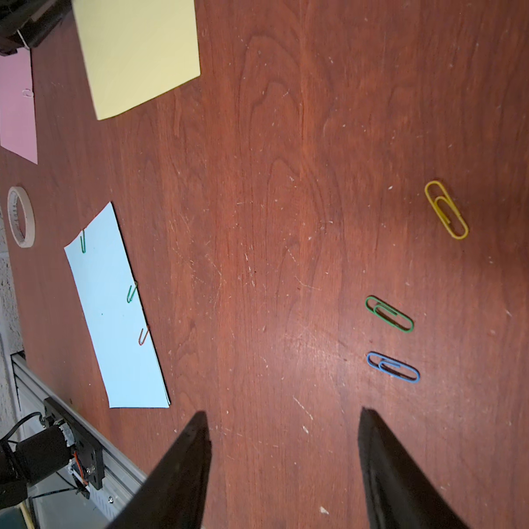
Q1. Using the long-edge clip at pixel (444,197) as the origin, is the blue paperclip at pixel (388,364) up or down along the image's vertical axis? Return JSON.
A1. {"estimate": "down"}

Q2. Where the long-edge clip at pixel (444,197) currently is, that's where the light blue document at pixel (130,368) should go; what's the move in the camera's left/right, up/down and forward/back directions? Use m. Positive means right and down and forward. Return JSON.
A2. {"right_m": 0.253, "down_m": -0.143, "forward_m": -0.199}

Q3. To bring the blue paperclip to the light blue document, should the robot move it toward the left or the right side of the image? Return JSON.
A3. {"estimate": "left"}

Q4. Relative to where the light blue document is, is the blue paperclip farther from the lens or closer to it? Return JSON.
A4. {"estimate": "closer"}

